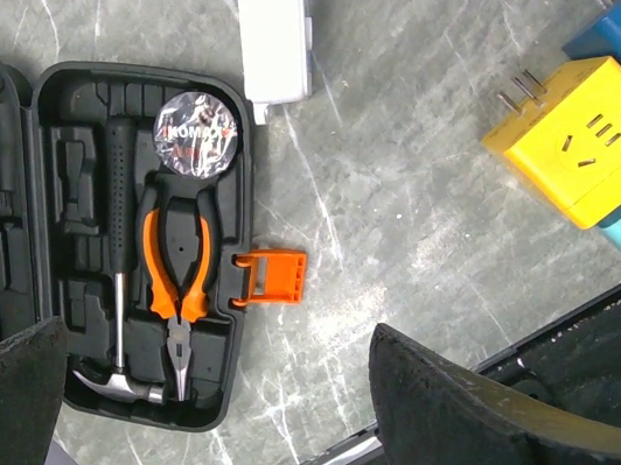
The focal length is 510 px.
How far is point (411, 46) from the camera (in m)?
0.292
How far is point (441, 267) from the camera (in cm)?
33.0
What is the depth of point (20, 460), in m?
0.115
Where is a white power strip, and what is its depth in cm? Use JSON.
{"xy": [276, 26], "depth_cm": 23.1}
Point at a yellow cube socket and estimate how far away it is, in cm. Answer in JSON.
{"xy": [588, 136], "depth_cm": 23.7}
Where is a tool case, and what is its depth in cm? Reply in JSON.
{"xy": [35, 146], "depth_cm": 32.7}
